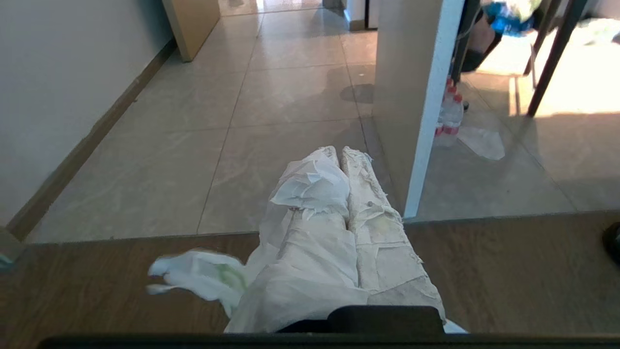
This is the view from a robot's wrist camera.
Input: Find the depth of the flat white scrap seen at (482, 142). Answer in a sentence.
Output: Along the camera's viewing axis, the flat white scrap seen at (482, 142) is 125.0 cm out.
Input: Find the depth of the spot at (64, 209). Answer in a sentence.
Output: Along the camera's viewing axis, the spot at (64, 209) is 113.5 cm out.
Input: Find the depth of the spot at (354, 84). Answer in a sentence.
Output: Along the camera's viewing axis, the spot at (354, 84) is 168.2 cm out.
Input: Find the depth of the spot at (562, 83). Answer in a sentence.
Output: Along the camera's viewing axis, the spot at (562, 83) is 154.9 cm out.
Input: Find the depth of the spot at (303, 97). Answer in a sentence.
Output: Along the camera's viewing axis, the spot at (303, 97) is 162.1 cm out.
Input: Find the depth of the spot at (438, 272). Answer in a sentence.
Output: Along the camera's viewing axis, the spot at (438, 272) is 86.3 cm out.
